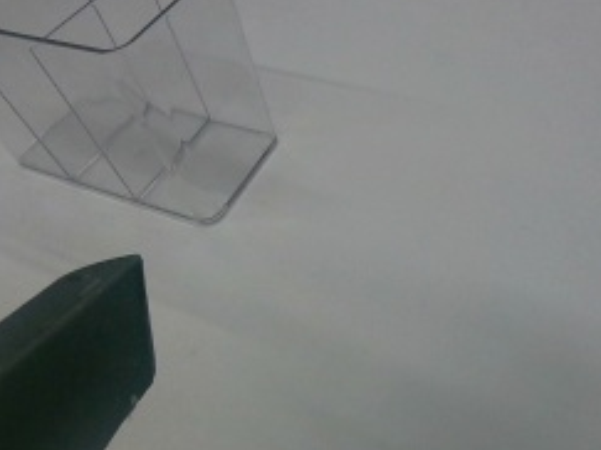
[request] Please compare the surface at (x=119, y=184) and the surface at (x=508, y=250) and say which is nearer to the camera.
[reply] the surface at (x=508, y=250)
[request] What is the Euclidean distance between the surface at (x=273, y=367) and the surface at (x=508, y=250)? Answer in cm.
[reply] approx. 9.6 cm
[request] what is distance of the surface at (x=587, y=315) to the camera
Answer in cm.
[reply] approx. 17.2 cm
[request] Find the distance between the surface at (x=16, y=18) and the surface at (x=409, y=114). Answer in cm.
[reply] approx. 16.8 cm
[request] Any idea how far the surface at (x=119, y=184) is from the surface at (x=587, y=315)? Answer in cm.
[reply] approx. 19.6 cm
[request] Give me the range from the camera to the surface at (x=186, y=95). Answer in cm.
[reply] approx. 20.4 cm
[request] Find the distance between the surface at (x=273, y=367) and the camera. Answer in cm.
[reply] approx. 18.8 cm
